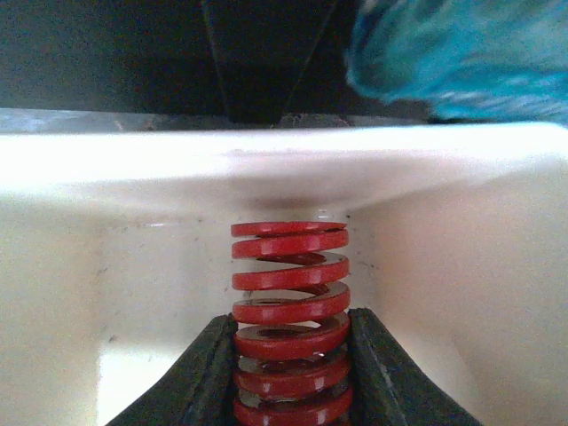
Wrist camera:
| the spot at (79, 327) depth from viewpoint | 10 cm |
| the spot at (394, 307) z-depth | 12 cm |
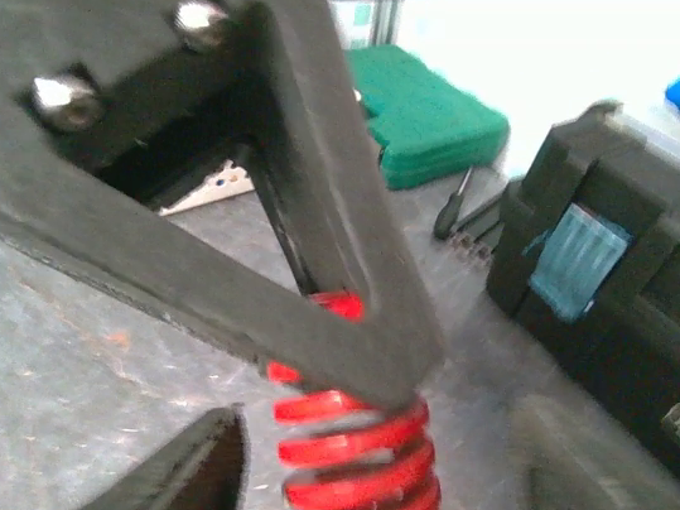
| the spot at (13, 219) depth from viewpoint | 5 cm |
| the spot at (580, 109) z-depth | 50 cm |
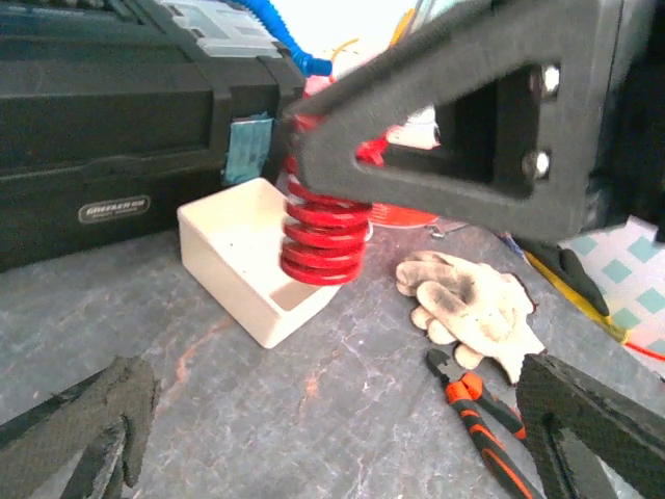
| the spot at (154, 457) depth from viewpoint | 29 cm |
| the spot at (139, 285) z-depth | 39 cm |
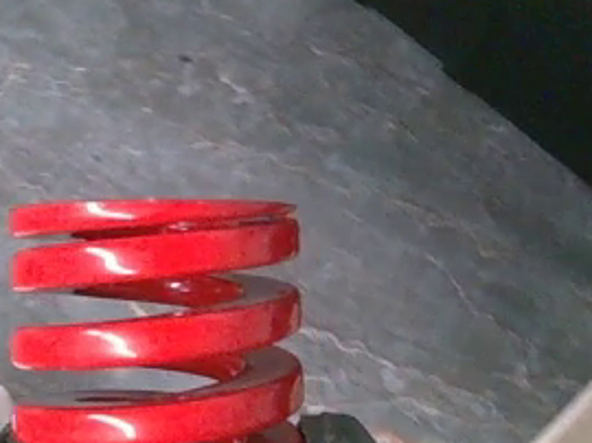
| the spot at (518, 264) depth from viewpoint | 36 cm |
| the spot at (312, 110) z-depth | 39 cm |
